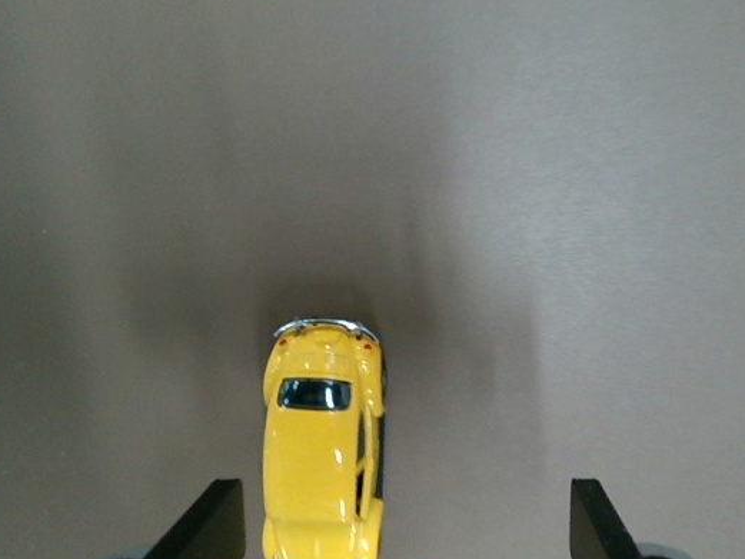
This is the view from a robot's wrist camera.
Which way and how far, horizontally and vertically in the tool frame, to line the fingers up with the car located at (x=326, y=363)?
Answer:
left by 3.2 cm, up by 2.9 cm
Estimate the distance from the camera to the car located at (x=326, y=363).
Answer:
20.0 cm
